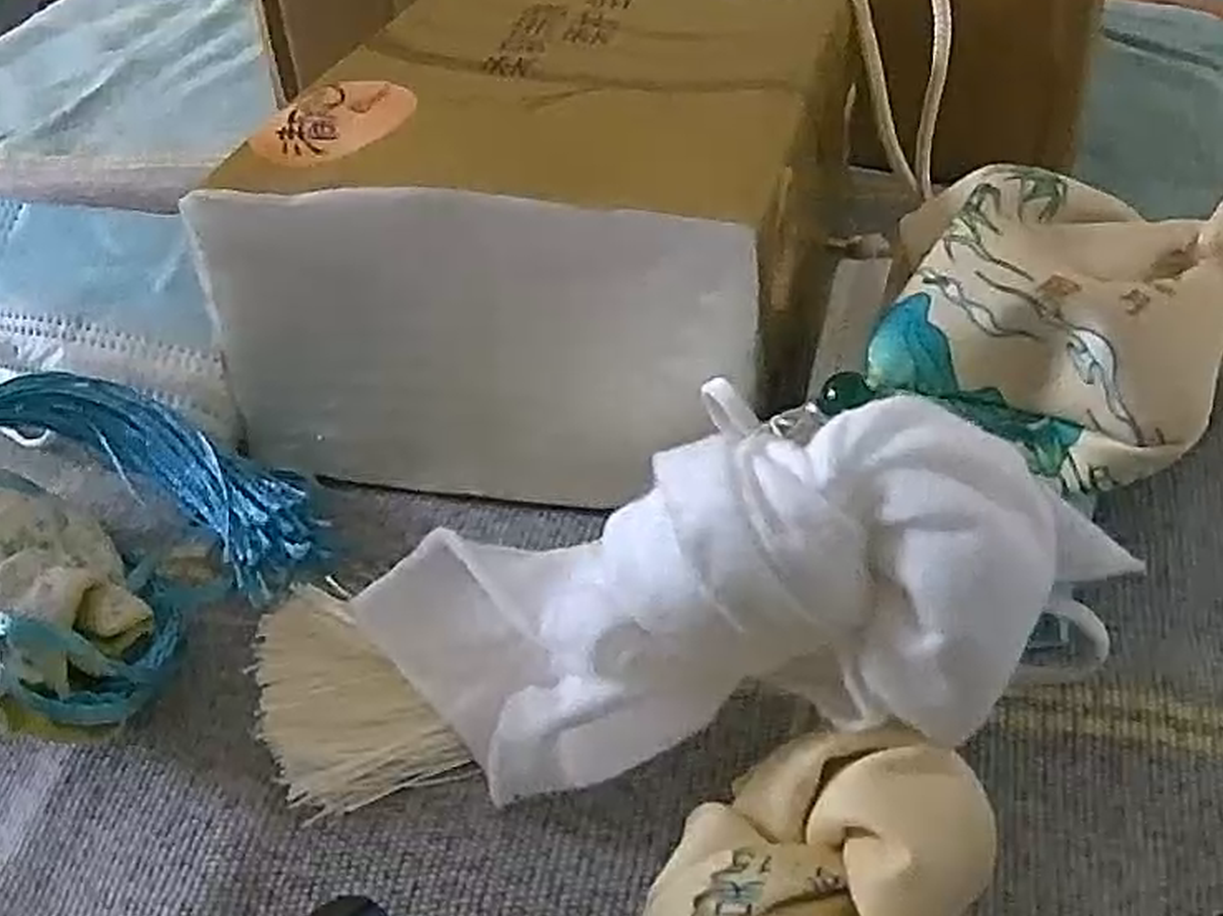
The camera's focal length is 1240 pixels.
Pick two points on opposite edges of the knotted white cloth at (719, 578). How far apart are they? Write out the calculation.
Actual size ≈ 10.6 cm
Edge pixels: (359, 626), (1098, 528)
Apparent size = √((1098 − 359)² + (626 − 528)²) = 745 px
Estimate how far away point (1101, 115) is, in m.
0.322
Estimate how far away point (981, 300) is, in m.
0.165
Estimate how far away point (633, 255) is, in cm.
17.2
